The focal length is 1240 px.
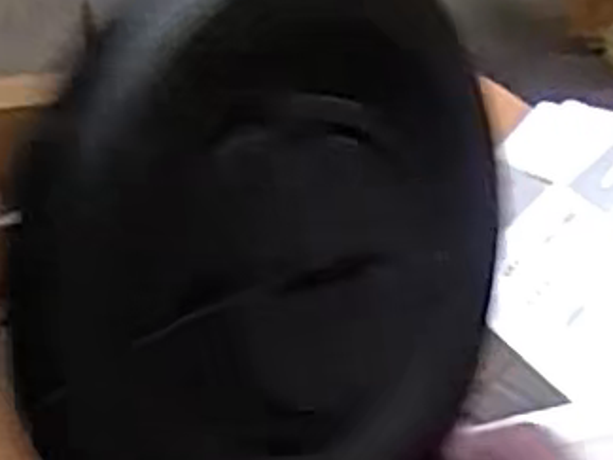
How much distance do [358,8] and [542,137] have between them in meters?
0.868

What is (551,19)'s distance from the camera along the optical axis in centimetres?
180.6

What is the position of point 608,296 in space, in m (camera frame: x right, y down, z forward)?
(0.243, 0.054, 0.977)

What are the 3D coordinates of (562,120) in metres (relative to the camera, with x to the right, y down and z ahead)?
(0.234, -0.101, 1.114)

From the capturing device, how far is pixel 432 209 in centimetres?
27.6

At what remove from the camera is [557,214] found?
3.352 ft

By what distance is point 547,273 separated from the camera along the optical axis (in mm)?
1002

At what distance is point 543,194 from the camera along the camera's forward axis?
40.74 inches

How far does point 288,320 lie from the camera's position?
0.838ft

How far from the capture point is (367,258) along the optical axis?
0.877 ft

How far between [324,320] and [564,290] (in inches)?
29.91

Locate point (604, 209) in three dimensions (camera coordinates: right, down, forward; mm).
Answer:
(257, -18, 1049)

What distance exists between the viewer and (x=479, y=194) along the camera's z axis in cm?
28.5

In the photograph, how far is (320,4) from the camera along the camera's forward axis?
0.249 m
